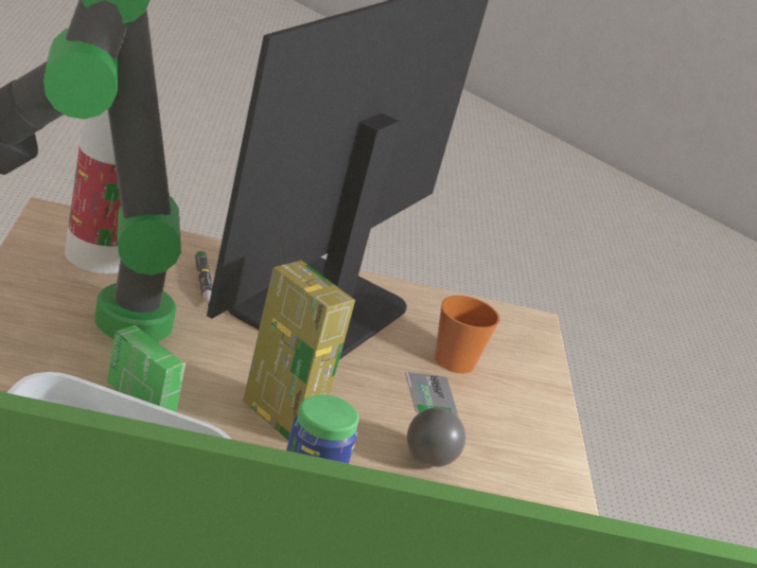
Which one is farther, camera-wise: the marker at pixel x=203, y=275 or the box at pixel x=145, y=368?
The marker.
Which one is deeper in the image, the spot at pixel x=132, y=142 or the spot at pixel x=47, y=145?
The spot at pixel x=47, y=145.
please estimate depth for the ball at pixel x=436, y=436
1.38 meters.
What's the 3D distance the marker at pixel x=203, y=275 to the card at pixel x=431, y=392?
0.34 meters.
